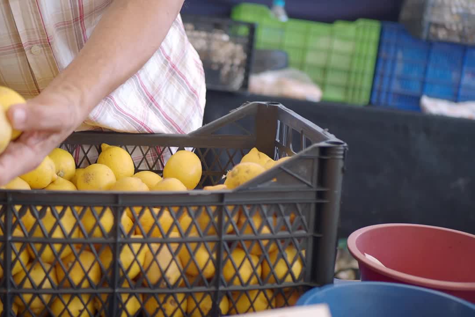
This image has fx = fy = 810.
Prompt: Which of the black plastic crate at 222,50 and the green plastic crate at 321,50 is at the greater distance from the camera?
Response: The green plastic crate

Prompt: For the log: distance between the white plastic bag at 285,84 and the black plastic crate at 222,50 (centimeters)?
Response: About 28 centimeters

